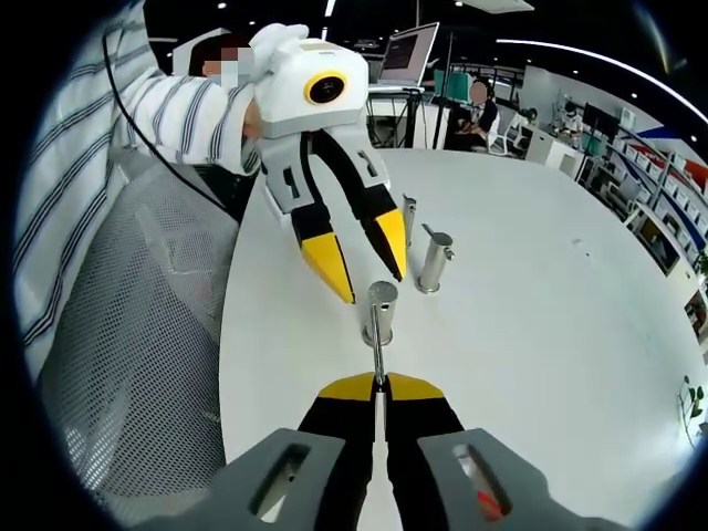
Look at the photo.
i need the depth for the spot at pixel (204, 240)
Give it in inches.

Estimated at 10.0 in.

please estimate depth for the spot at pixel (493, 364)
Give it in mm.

The camera is 181 mm from the spot at pixel (493, 364).

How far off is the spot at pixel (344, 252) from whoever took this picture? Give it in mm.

Estimated at 278 mm.

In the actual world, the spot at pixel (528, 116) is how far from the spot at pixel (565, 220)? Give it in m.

It's about 4.151 m.

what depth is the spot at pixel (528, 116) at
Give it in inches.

The spot at pixel (528, 116) sits about 106.1 in away.

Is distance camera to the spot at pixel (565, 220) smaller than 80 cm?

Yep.

